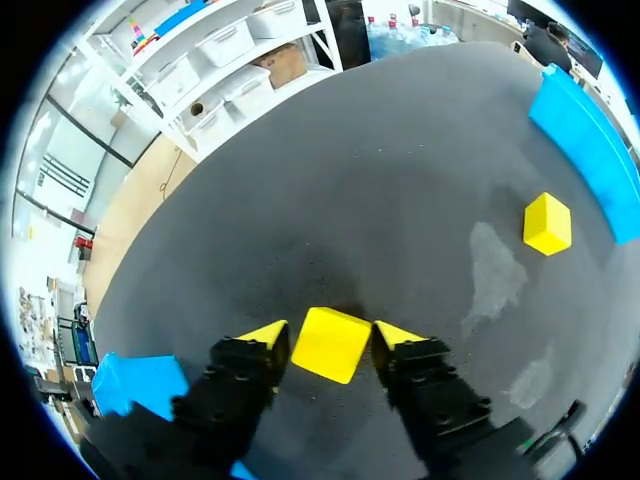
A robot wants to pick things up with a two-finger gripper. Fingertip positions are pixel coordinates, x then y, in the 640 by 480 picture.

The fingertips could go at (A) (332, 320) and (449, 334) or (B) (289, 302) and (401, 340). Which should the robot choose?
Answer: B

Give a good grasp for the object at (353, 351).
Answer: [[294, 323], [382, 354]]

